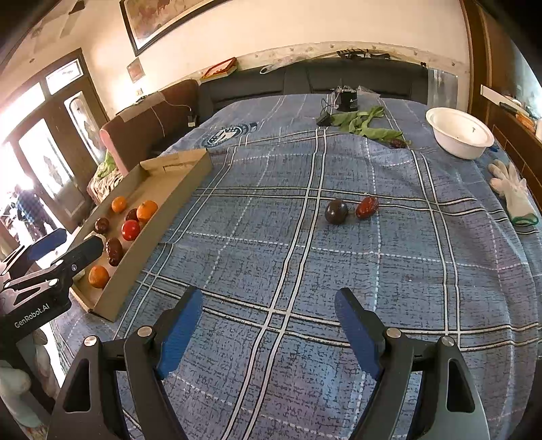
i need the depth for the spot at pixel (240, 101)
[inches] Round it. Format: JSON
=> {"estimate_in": 24}
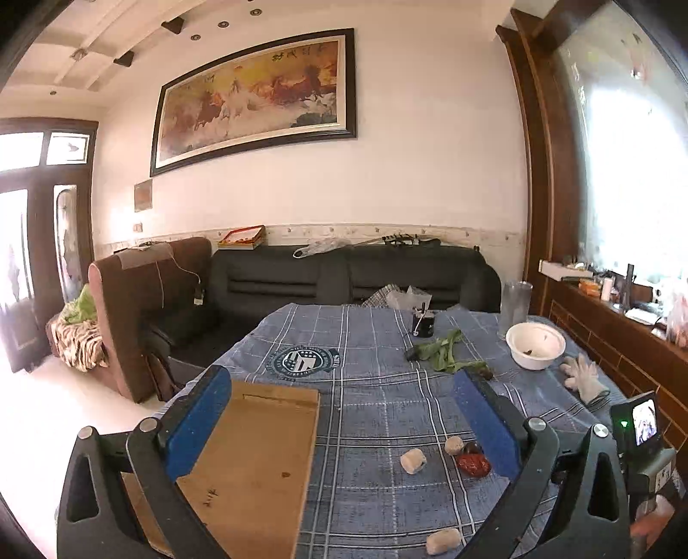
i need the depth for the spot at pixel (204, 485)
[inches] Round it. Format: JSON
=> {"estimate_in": 8}
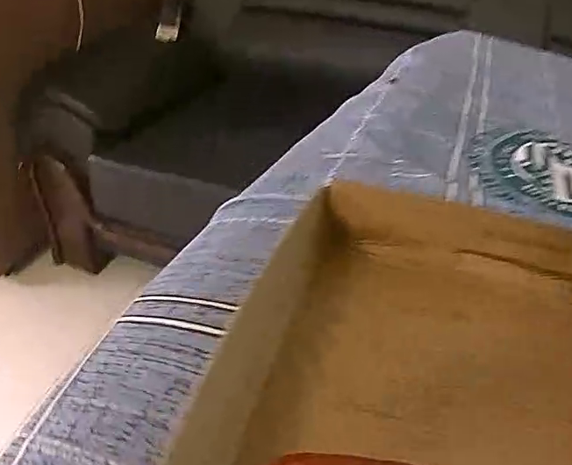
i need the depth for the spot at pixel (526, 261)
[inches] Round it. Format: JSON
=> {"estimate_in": 9}
